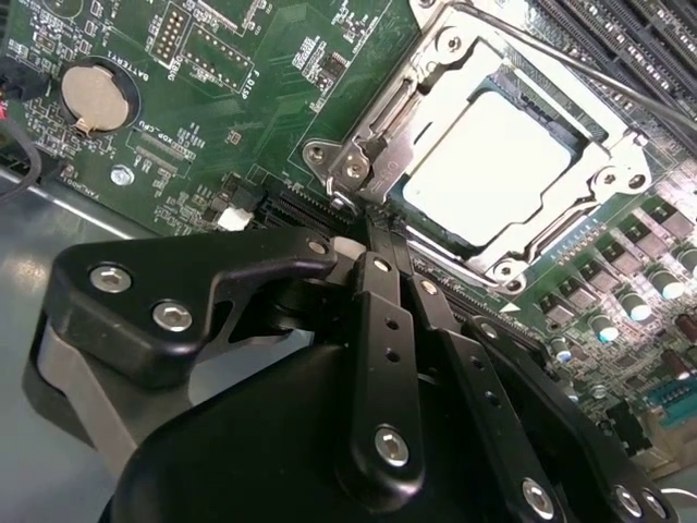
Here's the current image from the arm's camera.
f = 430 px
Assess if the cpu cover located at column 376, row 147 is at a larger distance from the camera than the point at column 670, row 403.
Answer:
No.
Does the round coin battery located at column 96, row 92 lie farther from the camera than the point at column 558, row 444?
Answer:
Yes.
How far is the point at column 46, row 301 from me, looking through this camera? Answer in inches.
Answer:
That's 2.7 inches.
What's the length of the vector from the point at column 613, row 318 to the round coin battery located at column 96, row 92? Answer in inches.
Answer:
Around 8.3 inches.
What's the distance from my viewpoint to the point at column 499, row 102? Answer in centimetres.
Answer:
The depth is 12.5 centimetres.
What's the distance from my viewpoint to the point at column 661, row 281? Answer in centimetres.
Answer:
The depth is 16.3 centimetres.
